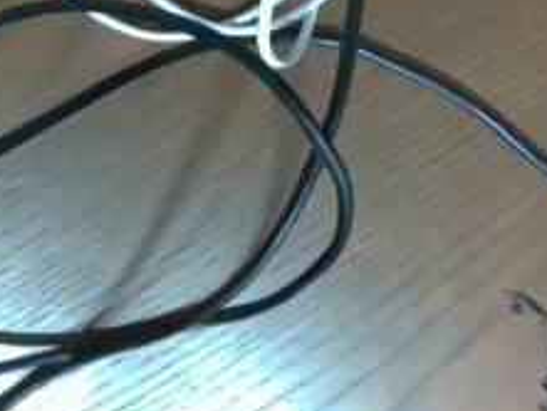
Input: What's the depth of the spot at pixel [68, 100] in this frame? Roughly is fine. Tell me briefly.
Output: I'd estimate 262 millimetres.
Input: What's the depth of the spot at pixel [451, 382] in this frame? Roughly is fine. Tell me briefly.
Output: I'd estimate 334 millimetres.
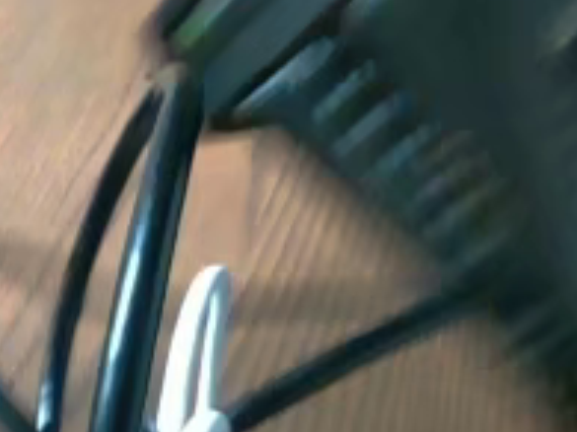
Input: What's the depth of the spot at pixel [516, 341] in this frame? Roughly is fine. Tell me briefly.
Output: I'd estimate 154 millimetres.
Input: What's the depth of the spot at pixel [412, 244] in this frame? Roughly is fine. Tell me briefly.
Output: I'd estimate 156 millimetres.
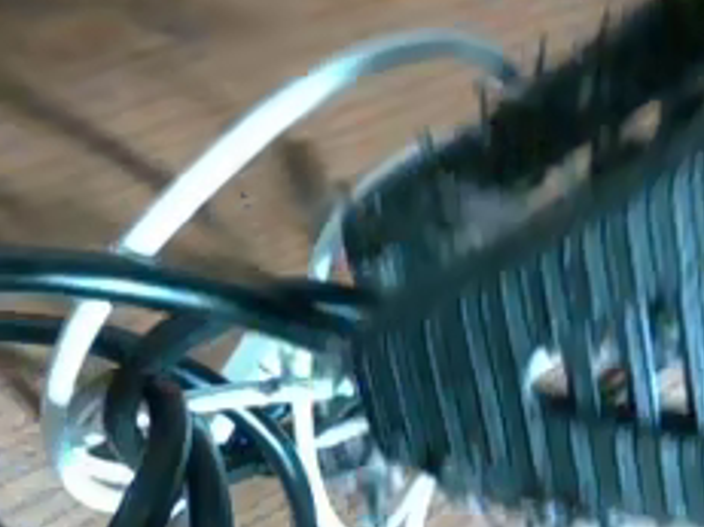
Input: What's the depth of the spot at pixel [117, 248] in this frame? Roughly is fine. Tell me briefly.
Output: I'd estimate 209 millimetres.
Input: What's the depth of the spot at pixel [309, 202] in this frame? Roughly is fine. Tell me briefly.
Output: I'd estimate 250 millimetres.
